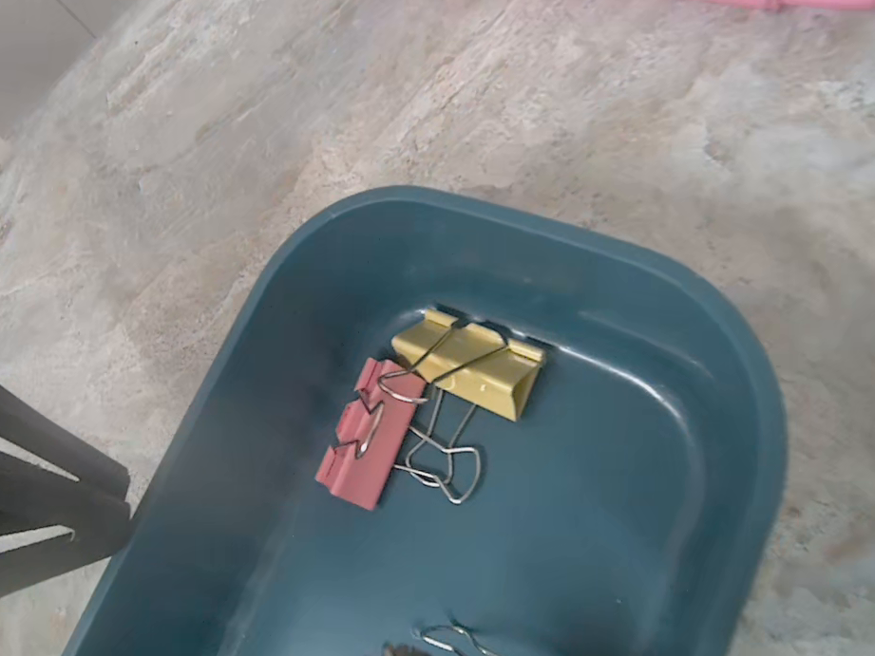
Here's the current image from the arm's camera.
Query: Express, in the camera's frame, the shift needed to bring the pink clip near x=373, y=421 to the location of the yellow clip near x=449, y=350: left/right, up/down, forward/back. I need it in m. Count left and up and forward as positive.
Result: (-0.028, 0.025, -0.007)
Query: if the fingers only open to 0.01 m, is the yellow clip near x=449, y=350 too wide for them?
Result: yep
